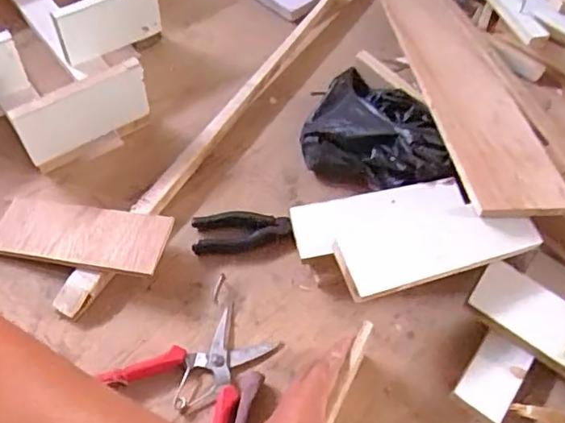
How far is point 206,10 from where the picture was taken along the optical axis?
859 millimetres

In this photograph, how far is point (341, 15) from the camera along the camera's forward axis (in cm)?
84.6

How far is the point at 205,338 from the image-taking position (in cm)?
56.4

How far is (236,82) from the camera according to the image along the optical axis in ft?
2.48

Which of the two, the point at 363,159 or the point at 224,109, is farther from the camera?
the point at 224,109

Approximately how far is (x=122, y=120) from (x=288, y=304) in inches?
11.88

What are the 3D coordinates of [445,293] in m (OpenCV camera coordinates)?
(0.170, 0.085, 0.584)

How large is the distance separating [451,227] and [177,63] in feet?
1.49

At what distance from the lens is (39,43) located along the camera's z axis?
78.6cm

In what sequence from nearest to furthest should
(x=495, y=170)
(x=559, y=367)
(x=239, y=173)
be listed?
1. (x=559, y=367)
2. (x=495, y=170)
3. (x=239, y=173)

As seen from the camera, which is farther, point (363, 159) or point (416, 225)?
point (363, 159)

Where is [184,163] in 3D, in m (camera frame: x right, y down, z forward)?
(-0.115, -0.057, 0.653)

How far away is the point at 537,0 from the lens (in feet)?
2.75

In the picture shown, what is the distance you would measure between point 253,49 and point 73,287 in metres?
0.42

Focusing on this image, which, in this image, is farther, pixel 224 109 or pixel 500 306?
pixel 224 109

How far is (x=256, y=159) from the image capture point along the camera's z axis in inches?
27.40

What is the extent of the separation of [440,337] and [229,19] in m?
0.55

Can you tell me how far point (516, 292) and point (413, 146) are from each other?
19.0cm

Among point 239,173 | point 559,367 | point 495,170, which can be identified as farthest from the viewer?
point 239,173

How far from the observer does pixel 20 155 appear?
2.232 feet

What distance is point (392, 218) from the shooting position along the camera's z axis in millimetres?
585

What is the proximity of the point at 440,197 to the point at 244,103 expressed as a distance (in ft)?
0.92

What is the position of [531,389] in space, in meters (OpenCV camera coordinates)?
(0.236, 0.169, 0.535)
